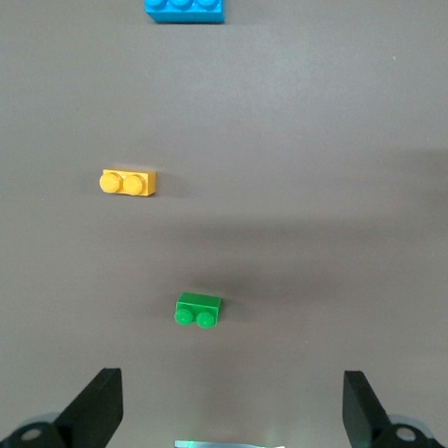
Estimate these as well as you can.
If the yellow block seen at <130, 183> were nudged slightly to the left in the image, would the gap between it and the green two-stud brick seen at <198, 309> in the photo shrink?
No.
With y pointing up, when moving the mouse from the green two-stud brick seen at <198, 309> to the yellow block seen at <130, 183>, is the vertical offset negative or positive?
Positive.
Shifting the gripper to the camera's left: is that moving closer to the yellow block seen at <130, 183>?
Yes.
Using screen coordinates where y increases downward, is the dy needed to move a cursor from the yellow block seen at <130, 183> to the green two-stud brick seen at <198, 309> negative or positive?
Positive.
